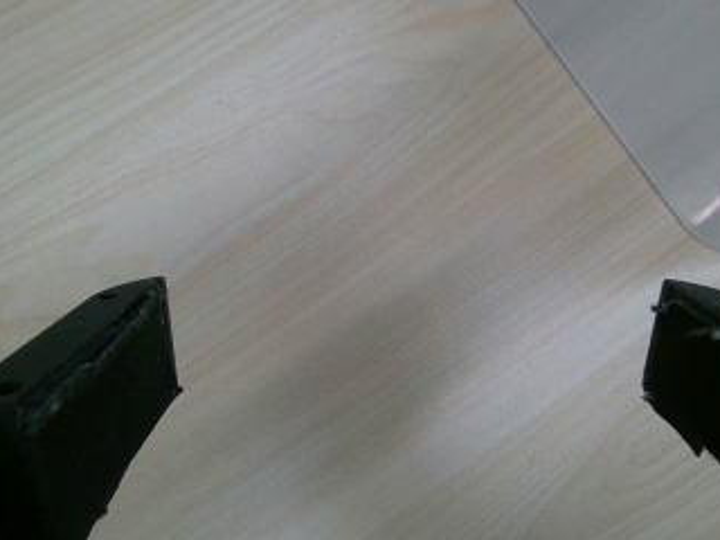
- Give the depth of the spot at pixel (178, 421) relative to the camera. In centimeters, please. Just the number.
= 18
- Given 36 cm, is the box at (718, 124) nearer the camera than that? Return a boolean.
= true
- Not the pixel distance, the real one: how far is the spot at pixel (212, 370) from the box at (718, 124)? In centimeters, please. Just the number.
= 22
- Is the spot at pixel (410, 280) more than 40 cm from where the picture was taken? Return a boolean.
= false
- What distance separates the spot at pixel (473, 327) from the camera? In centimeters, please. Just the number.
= 18
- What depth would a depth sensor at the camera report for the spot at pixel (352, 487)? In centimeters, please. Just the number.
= 18
